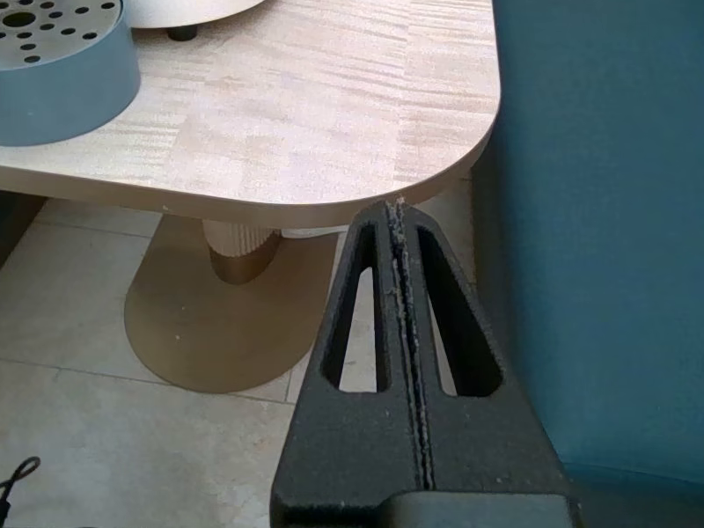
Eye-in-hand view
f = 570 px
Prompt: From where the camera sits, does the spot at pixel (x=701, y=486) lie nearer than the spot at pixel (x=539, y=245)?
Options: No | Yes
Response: Yes

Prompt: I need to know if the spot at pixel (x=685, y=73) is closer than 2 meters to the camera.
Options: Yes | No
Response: Yes

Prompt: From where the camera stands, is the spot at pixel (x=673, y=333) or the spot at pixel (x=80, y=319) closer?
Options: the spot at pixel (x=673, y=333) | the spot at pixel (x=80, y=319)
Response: the spot at pixel (x=673, y=333)

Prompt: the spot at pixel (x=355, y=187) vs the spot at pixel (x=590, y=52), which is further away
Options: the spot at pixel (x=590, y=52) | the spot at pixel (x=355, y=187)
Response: the spot at pixel (x=590, y=52)

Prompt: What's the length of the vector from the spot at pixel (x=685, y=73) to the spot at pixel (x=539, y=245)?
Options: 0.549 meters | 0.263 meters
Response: 0.549 meters

